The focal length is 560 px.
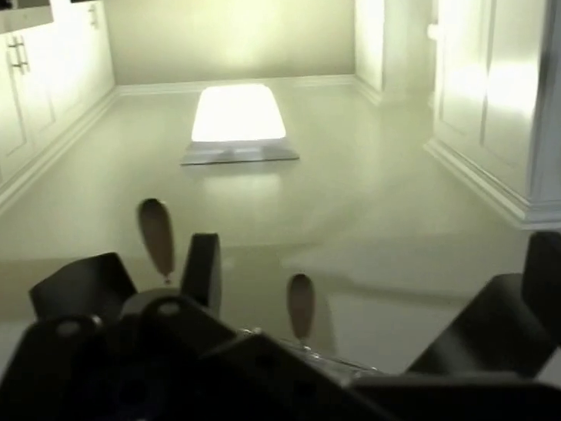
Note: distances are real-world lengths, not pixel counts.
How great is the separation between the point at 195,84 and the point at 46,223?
2.471m

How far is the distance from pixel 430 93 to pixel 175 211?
7.111 feet

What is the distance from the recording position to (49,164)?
260.1 cm

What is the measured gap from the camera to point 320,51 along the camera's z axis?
4169 mm

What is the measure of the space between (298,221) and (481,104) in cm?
80.4

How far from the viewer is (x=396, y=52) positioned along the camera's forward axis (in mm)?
3471

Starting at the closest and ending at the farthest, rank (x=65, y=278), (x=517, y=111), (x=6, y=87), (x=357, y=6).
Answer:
1. (x=65, y=278)
2. (x=517, y=111)
3. (x=6, y=87)
4. (x=357, y=6)

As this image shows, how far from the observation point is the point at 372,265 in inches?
62.64

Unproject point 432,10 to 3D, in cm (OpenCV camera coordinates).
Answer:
(91.4, -120.3, 338.9)

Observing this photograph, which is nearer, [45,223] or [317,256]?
[317,256]

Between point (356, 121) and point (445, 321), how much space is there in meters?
1.997

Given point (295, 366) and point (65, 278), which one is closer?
point (295, 366)

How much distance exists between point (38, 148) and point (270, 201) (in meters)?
1.202

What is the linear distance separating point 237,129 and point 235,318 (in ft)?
5.149

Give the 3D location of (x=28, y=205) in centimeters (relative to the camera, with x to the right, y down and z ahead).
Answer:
(-95.1, -2.0, 212.0)

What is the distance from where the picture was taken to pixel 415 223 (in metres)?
1.848

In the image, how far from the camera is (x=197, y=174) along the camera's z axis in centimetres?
239.4

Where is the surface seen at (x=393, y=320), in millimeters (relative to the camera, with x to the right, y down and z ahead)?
(262, 256, 1320)

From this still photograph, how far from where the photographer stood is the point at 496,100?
75.43 inches

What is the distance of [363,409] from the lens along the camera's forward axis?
0.080 meters

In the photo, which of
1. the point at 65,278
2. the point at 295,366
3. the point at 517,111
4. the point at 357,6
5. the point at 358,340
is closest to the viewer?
the point at 295,366

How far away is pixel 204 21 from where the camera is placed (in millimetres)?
4053

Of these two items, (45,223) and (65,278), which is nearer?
(65,278)
